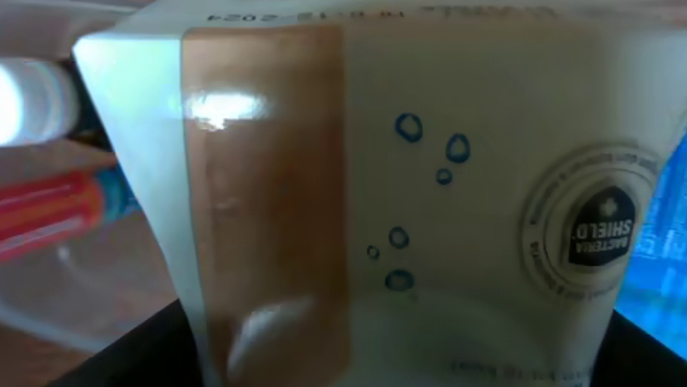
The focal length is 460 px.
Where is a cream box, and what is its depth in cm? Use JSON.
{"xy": [403, 164], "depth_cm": 6.4}
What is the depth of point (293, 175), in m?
0.065
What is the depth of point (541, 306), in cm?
6.7
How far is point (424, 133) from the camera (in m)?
0.063
